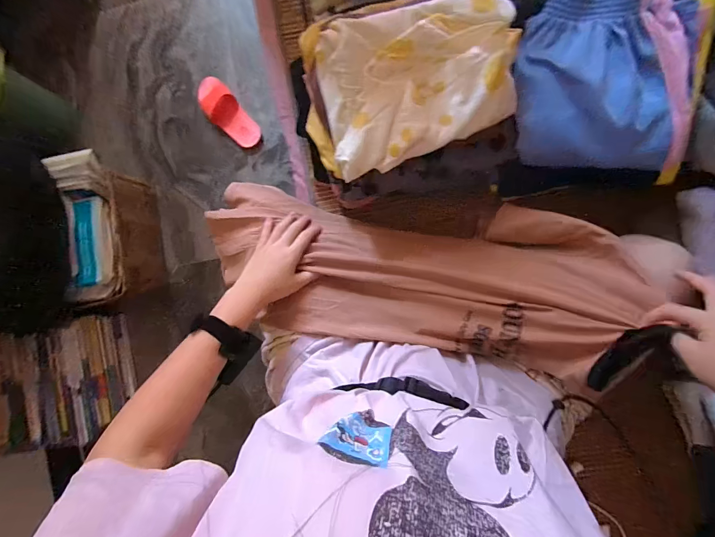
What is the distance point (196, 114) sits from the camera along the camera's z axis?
3.410ft

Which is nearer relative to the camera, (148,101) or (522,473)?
(522,473)

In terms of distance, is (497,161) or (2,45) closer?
(497,161)

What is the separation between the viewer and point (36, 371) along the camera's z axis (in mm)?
800

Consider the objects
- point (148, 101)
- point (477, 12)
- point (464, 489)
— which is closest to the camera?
point (464, 489)

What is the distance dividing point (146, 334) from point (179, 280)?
0.580 ft

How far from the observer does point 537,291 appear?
0.48 metres

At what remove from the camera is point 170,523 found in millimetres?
225

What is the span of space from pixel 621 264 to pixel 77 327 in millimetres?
1158

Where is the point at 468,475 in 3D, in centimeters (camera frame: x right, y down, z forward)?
(8.2, 15.3, 25.6)

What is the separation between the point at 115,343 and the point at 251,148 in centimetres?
67.2

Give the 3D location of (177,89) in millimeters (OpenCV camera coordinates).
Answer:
(-533, -529, 1030)

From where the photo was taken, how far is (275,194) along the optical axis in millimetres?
570

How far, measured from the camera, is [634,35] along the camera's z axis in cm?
42.6

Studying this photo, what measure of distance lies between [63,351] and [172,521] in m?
0.88

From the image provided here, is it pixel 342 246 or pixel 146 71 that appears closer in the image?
pixel 342 246

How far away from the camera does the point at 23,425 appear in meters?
0.76

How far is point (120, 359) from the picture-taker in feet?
3.22

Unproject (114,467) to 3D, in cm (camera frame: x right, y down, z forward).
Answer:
(-18.5, 15.1, 26.5)

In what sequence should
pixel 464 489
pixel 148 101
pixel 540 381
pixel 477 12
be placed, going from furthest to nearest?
pixel 148 101 > pixel 540 381 > pixel 477 12 > pixel 464 489

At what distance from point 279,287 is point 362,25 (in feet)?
1.09

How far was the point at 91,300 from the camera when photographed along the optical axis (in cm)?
82.4
